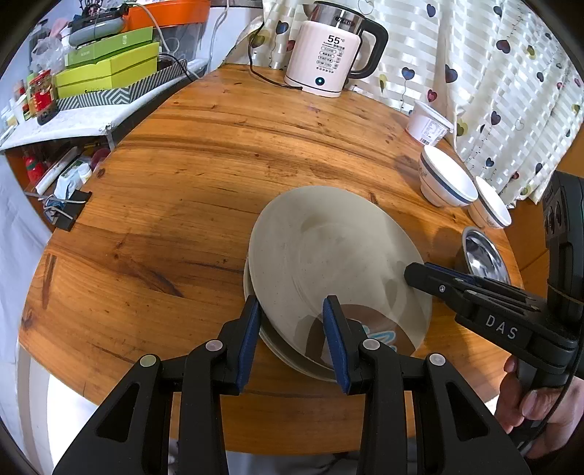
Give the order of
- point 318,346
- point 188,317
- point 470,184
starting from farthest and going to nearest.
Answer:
point 470,184, point 188,317, point 318,346

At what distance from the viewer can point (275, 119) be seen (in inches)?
11.96

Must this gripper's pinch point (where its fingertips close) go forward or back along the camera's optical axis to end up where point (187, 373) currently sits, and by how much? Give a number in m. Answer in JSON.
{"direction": "back", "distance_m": 0.071}

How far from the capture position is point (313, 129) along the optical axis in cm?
31.5

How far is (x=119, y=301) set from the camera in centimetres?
12.8

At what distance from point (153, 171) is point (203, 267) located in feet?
0.424

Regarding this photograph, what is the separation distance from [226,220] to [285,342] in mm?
115

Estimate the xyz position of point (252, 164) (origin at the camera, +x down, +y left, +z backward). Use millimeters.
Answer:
(-89, 41, -234)

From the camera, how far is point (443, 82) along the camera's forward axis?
1.471 ft

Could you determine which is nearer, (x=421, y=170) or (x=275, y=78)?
(x=421, y=170)

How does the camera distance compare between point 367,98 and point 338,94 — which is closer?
point 338,94

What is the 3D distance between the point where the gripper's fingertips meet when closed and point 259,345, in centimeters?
4.0

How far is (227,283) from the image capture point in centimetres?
15.9

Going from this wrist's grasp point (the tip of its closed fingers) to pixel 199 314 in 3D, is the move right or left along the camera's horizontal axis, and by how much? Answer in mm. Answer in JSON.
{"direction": "left", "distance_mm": 63}

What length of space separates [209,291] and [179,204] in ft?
0.287

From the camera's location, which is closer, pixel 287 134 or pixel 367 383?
pixel 367 383

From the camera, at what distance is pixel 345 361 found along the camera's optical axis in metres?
0.072

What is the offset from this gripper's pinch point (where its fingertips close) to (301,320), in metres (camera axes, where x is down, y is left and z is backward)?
(0.008, -0.007, 0.008)

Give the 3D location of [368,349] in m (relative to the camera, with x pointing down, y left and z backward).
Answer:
(0.039, -0.029, -0.074)

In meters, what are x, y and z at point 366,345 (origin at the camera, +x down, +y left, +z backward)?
(0.038, -0.029, -0.076)

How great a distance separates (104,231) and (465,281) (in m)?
0.291

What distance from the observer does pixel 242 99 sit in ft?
1.074

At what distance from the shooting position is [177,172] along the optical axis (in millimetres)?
204

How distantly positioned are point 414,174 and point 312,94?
285 millimetres

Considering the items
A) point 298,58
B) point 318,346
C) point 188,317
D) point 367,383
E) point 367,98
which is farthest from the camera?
point 367,98

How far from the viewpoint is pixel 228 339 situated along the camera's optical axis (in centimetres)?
8.2

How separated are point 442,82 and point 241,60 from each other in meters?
0.638
